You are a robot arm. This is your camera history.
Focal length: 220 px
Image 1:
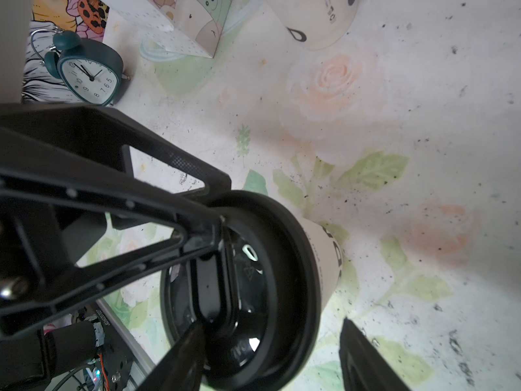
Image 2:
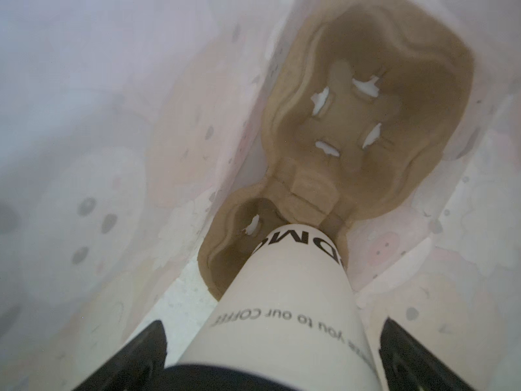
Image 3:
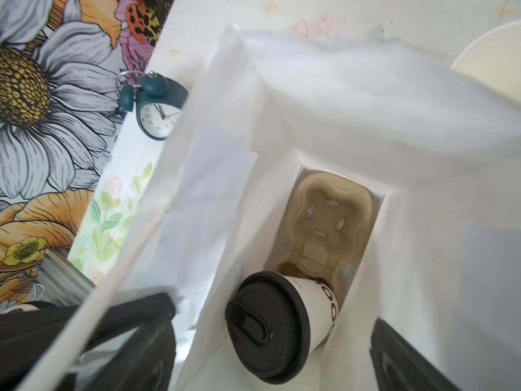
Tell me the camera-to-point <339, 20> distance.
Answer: 13.6 in.
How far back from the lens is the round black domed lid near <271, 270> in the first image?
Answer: 3.4 in.
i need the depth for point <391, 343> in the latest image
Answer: 2.9 in.
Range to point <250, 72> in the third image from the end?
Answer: 10.0 in.
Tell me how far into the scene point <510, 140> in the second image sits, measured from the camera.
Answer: 5.7 in.
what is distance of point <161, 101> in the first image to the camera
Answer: 13.6 in.
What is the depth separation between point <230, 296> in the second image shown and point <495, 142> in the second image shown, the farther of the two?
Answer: 2.2 in.
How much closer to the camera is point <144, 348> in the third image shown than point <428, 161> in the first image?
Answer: 3.1 in.
